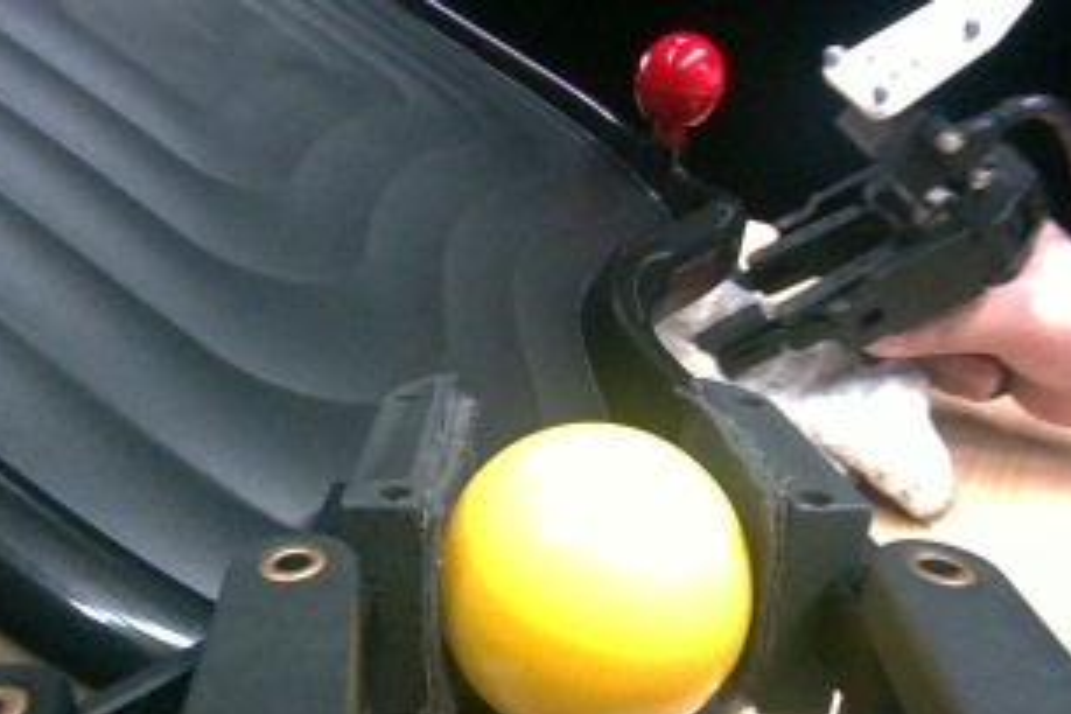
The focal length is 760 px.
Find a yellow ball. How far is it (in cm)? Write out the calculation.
Position in the image: (596, 579)
Edge pixels: (442, 586), (750, 586)
Apparent span = 750 - 442 = 308 px
Real span ≈ 3.3 cm
Distance from the camera = focal length × real span / apparent span = 760 × 3.3 / 308 = 8.1 cm
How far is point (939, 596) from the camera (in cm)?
6.7
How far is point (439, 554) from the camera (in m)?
0.084
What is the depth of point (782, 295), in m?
0.336
